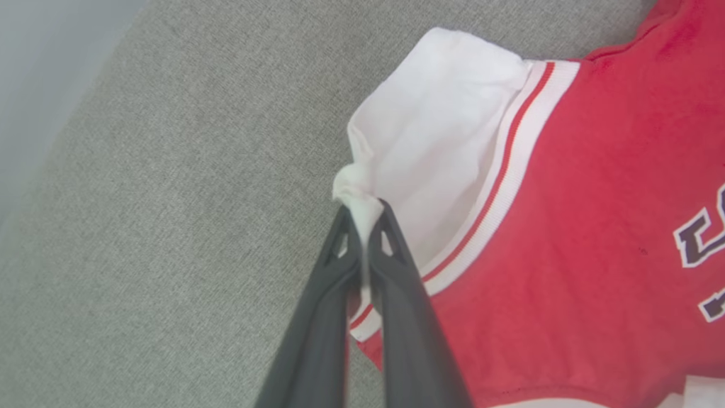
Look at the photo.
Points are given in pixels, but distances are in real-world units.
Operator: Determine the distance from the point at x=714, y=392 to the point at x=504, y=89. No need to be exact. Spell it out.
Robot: eighteen centimetres
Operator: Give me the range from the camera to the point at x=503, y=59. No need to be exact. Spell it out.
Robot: sixteen centimetres
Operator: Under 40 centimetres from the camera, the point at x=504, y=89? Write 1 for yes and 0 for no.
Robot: 1
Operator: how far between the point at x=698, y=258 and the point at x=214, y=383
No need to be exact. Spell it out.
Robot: twenty-six centimetres
